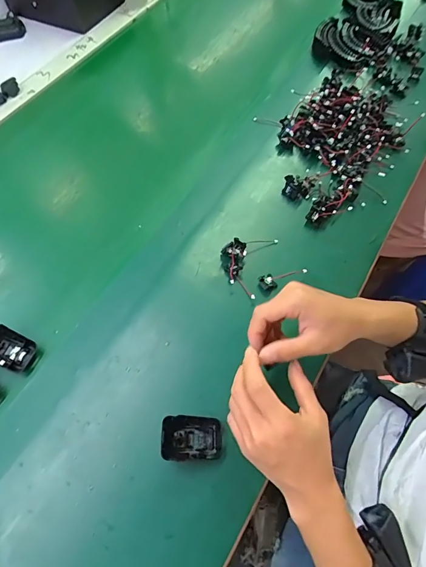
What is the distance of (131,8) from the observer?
85.7cm

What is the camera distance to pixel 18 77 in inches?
31.60

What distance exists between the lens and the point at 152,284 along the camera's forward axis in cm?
50.2

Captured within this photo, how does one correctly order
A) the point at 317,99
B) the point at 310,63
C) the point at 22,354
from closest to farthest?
the point at 22,354
the point at 317,99
the point at 310,63

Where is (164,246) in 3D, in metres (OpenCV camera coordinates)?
(-0.071, -0.054, 0.529)

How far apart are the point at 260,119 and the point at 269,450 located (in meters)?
0.55

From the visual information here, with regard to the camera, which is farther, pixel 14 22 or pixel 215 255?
pixel 14 22

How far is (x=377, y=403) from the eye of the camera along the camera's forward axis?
515 mm

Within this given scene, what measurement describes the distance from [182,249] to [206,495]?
1.031ft

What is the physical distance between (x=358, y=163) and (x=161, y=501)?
550mm

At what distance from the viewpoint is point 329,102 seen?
59.9 cm

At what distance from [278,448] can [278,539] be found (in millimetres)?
251

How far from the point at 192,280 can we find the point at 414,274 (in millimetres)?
758

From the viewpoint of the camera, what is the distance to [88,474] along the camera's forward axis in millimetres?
402

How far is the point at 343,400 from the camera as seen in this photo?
1.827 feet

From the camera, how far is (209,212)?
0.55 metres

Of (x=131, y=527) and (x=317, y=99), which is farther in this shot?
(x=317, y=99)

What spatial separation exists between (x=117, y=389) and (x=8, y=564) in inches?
7.63

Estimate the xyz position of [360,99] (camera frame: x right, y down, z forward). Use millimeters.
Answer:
(257, -322, 633)

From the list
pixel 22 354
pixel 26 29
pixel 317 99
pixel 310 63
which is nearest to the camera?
pixel 22 354

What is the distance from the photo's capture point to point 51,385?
0.44m

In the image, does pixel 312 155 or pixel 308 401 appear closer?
pixel 308 401

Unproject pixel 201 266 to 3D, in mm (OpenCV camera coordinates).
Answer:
(-17, -25, 522)
